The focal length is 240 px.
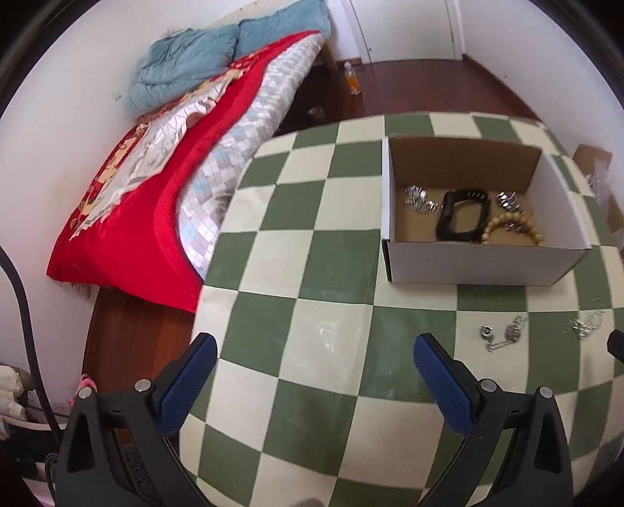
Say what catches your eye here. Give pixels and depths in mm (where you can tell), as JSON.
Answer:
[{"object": "wooden bead bracelet", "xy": [512, 230]}, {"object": "bottle", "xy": [354, 80], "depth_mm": 1118}, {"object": "red quilt", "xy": [156, 187], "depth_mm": 350}, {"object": "black band", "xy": [463, 220]}, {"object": "white cardboard box", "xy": [483, 266], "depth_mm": 144}]

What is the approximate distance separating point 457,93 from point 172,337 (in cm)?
192.1

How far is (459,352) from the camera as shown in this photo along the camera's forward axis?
15.4cm

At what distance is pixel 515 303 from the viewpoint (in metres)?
0.151

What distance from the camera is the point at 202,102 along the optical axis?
512 mm

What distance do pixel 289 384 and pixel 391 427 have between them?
0.094 meters

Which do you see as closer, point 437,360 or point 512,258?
point 437,360

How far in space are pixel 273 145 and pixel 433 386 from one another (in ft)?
1.317

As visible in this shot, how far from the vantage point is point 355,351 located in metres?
0.185

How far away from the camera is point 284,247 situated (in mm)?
258

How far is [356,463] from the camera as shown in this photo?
14.0 centimetres

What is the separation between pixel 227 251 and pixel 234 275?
39mm

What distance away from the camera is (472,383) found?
2.50 inches

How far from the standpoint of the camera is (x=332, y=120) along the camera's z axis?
3.618ft

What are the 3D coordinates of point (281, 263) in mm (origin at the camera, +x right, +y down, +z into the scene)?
(-33, -1, 249)

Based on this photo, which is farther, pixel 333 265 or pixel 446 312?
pixel 333 265

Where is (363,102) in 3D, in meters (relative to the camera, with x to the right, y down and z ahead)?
(0.284, -0.920, 1.115)

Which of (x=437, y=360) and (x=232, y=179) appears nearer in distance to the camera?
(x=437, y=360)
